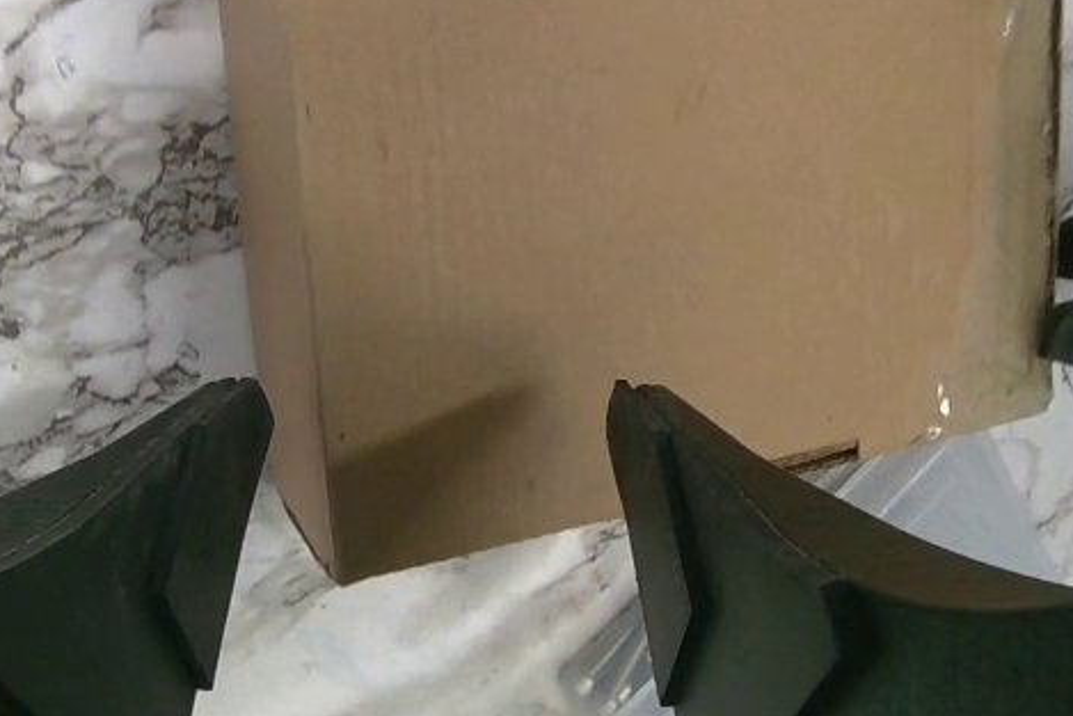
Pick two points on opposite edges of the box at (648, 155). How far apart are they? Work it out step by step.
True size ≈ 18.8 cm
Edges: (239, 155), (1051, 155)
Size in the image = 1051 - 239 = 812 px
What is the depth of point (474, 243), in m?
0.161
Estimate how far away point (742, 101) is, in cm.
18.1
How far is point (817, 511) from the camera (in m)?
0.090
